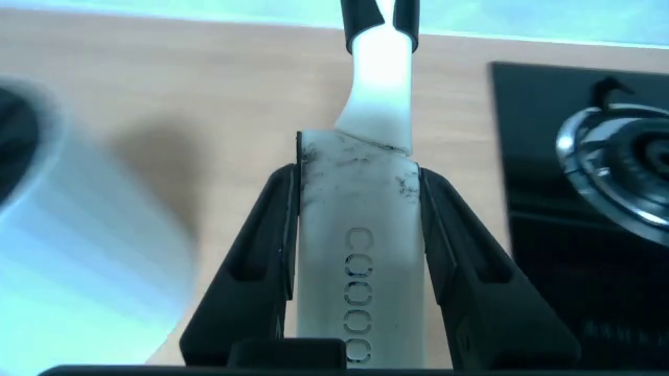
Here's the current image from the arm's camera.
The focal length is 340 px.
Input: Which is closer to where the photo was taken from, the spot at pixel (189, 141) or the spot at pixel (340, 260)?
Output: the spot at pixel (340, 260)
Input: Tell me the distance from the viewpoint to the spot at pixel (309, 174).
Output: approx. 11.8 cm
Input: what is distance of the spot at pixel (337, 236) to the camera
Output: approx. 11.3 cm
Input: For this image, determine the depth of the spot at pixel (576, 266).
Output: approx. 32.5 cm
Input: Along the viewing direction, how far away is the spot at pixel (359, 143)?
Output: approx. 12.0 cm
Input: So how far away from us is the spot at pixel (312, 233) in this picture?
Output: approx. 11.4 cm
Input: How far is it from the spot at pixel (309, 174) over to the spot at pixel (359, 143)?
Output: approx. 2.0 cm
